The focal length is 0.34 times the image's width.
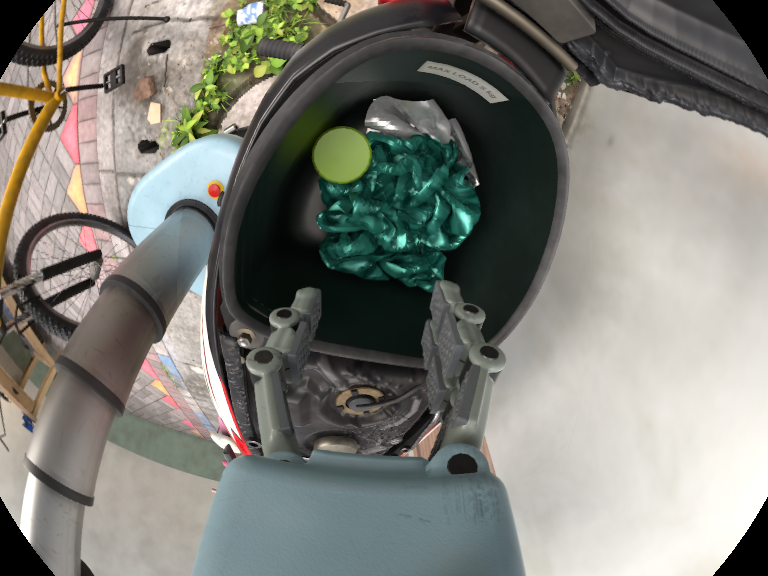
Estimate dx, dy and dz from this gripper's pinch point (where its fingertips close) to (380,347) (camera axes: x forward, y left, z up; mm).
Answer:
(74, -2, -35)

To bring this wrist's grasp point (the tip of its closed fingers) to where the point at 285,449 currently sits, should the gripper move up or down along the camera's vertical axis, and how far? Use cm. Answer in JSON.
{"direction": "down", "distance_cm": 3.4}

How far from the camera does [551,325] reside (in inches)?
29.08

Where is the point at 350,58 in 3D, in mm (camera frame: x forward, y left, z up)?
(95, 17, 114)

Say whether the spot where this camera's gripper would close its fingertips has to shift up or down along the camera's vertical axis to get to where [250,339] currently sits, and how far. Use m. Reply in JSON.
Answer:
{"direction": "down", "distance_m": 0.026}

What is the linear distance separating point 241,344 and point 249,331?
1.3 cm

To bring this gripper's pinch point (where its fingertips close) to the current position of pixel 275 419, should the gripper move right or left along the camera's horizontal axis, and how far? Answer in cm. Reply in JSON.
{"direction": "left", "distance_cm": 2.8}

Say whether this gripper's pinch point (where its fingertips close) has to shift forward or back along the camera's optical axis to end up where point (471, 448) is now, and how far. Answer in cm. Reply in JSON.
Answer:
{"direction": "back", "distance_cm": 9.0}

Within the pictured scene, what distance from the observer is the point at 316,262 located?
28.5cm

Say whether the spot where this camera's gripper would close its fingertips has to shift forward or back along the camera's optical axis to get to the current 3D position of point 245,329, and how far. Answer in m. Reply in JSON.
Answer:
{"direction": "forward", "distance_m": 0.041}

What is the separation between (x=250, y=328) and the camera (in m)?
0.174

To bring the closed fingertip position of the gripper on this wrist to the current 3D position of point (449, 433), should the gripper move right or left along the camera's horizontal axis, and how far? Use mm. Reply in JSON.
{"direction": "right", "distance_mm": 24}

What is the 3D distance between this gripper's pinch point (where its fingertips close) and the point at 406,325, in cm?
11.8

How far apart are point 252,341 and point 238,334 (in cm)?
1.3

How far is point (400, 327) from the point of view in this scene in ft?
0.826

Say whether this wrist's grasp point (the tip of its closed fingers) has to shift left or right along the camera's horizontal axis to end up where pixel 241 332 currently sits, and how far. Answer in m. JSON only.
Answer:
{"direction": "left", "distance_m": 0.108}

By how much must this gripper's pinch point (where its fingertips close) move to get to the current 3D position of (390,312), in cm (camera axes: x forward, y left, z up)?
(12.0, -1.2, -1.0)

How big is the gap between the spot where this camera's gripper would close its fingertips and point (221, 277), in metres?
0.109

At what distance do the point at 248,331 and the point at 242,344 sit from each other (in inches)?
0.46

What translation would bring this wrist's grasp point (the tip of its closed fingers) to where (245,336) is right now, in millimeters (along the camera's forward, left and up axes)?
(39, 103, -23)
